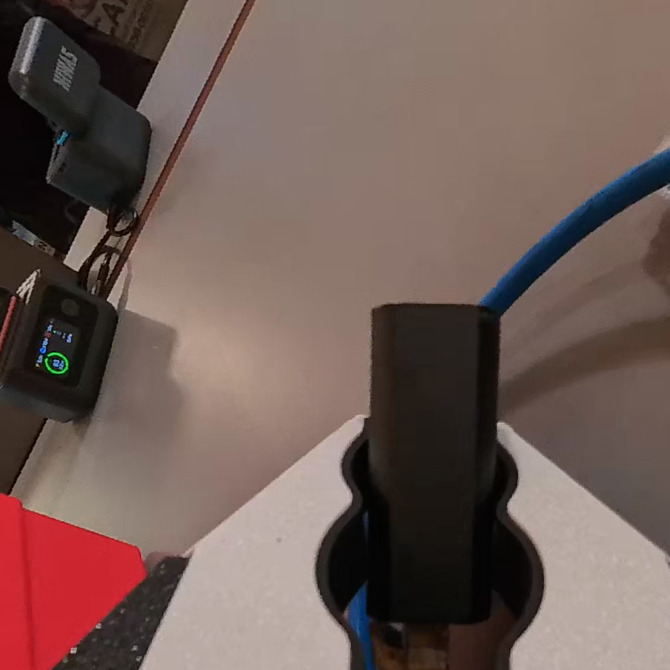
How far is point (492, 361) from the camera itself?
106 mm

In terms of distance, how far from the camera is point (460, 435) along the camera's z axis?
103 millimetres

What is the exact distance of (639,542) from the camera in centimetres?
8.9

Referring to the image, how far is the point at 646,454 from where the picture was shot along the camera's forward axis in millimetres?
128

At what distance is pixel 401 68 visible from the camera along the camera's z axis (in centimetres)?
28.7

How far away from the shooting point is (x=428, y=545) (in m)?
0.10

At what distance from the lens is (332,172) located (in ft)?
0.98

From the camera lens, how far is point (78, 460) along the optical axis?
0.42 meters
